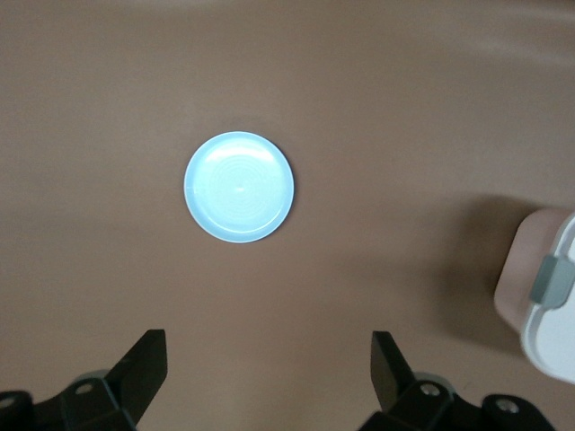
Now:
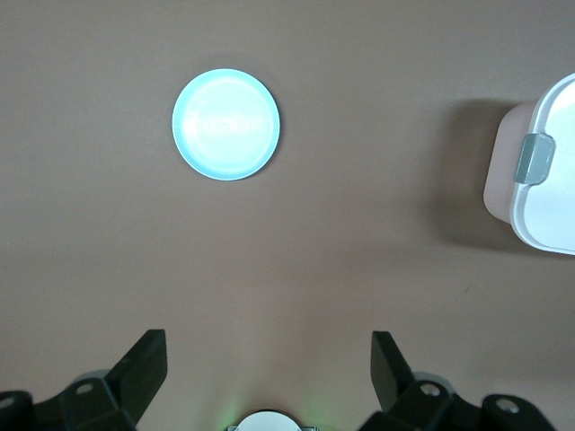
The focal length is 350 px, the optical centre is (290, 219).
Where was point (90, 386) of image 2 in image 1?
on the gripper
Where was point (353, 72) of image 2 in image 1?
[375, 151]
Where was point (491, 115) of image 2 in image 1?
[512, 213]
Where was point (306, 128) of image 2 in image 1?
[320, 200]
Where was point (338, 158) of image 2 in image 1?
[348, 234]
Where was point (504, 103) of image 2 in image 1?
[527, 203]
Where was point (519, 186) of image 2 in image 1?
[534, 306]
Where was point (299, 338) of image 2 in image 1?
[284, 410]
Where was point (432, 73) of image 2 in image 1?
[456, 163]
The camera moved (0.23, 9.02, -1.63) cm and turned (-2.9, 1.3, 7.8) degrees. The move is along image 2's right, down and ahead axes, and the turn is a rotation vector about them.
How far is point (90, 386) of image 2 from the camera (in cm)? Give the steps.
In image 1: it moves with the camera, so can't triangulate
Estimated depth ≈ 10.5 cm
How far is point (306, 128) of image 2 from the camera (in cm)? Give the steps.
In image 1: (320, 200)
Lens distortion: small
Without the rotation = (320, 200) rotated by (2.9, -1.3, -7.8) degrees = (308, 179)
Parallax in y = 179 − 128 = 51 px
Pixels from centre = 179 − 219 = -40 px
Depth = (focal length × move down − pixels from centre × move ahead) ÷ parallax = (350 × 9.02 − (-40) × (-1.63)) ÷ 51 = (3157 − 65.2) ÷ 51 = 3091.8 ÷ 51 = 60.6 cm
